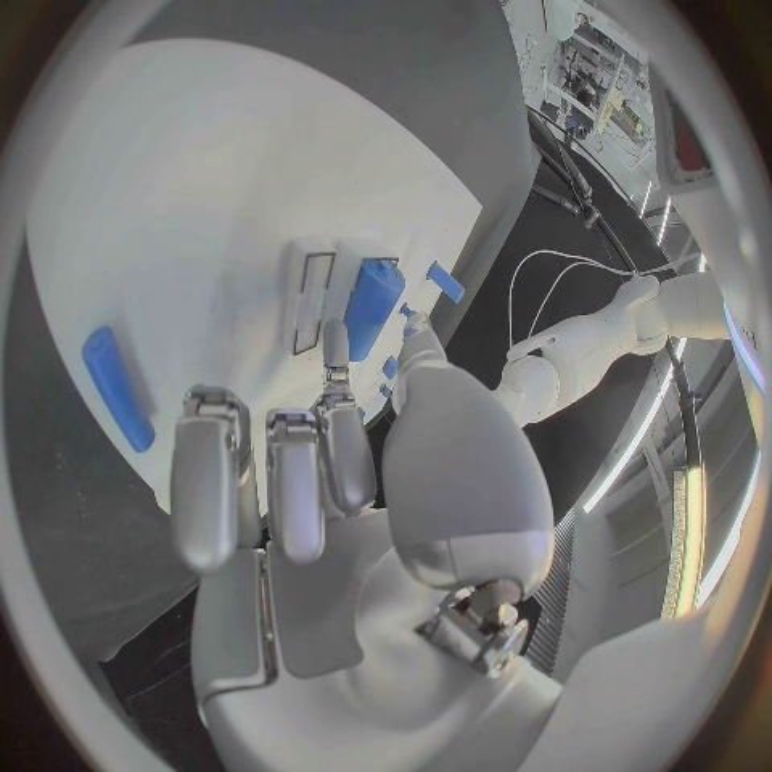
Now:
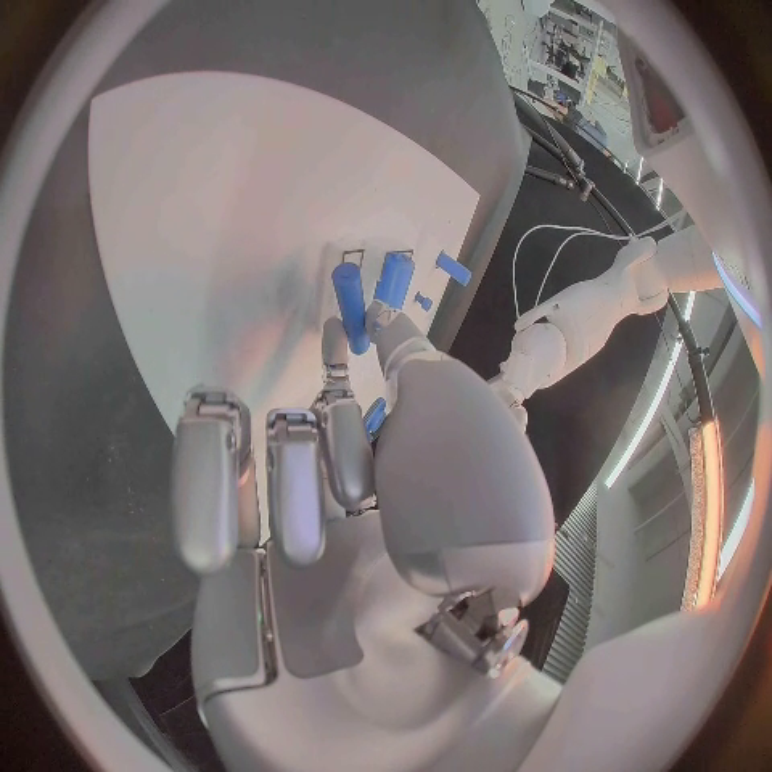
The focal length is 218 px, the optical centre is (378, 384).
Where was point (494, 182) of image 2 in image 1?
[498, 197]
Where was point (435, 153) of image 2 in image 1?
[435, 151]
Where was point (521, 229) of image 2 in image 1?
[521, 250]
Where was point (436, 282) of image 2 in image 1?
[426, 295]
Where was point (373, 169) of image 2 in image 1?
[354, 156]
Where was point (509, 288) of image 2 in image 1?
[503, 313]
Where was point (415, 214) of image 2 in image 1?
[406, 218]
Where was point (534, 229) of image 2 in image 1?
[536, 253]
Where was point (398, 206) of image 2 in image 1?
[384, 205]
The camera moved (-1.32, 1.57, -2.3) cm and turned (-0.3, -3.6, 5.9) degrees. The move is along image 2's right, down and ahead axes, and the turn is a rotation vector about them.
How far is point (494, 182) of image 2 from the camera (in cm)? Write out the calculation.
Match in image 1: (498, 197)
Lens distortion: too large to triangulate
Estimated depth ~ 28.8 cm
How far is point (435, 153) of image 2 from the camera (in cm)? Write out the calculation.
Match in image 1: (435, 151)
Lens distortion: too large to triangulate
Estimated depth ~ 14.3 cm
